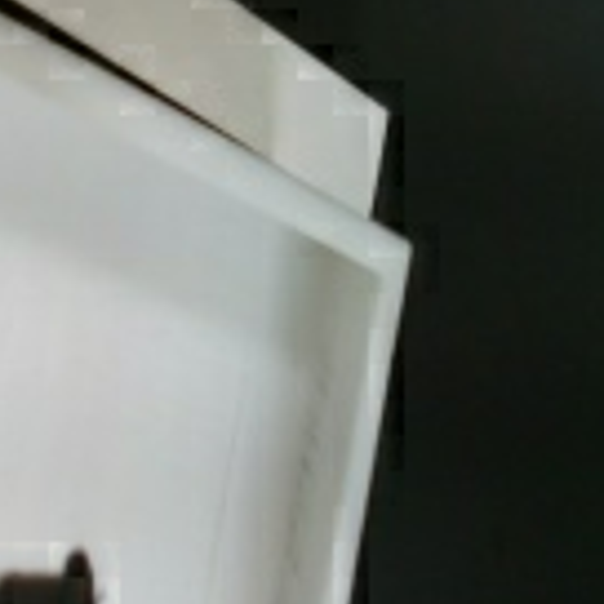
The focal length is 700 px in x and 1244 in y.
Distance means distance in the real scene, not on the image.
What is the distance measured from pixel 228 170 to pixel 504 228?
173 mm

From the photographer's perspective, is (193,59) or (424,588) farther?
(424,588)

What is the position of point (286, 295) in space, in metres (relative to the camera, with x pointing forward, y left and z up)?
(0.139, 0.003, 0.001)

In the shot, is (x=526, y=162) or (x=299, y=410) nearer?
(x=299, y=410)

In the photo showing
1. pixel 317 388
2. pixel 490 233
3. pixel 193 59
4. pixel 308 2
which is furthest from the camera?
pixel 490 233

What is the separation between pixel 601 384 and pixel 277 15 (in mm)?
157

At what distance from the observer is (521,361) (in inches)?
10.50

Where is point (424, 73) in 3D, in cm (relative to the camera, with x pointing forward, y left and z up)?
(24.3, -4.3, 4.5)

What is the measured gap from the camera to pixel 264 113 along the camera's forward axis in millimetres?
197

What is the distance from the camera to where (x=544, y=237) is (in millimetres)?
264

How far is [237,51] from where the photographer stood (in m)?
0.193

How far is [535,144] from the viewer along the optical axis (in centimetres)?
25.9

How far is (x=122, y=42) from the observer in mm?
184

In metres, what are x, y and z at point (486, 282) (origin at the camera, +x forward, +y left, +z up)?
(0.259, -0.069, 0.004)

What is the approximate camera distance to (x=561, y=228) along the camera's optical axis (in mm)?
266

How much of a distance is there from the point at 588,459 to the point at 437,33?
119 mm

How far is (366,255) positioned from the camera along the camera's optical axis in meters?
0.116

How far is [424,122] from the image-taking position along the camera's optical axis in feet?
0.802

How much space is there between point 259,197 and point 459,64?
0.155 metres

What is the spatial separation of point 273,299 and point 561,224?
16.6cm

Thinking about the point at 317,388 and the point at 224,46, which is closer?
the point at 317,388

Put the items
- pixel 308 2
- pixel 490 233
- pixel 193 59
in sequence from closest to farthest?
1. pixel 193 59
2. pixel 308 2
3. pixel 490 233
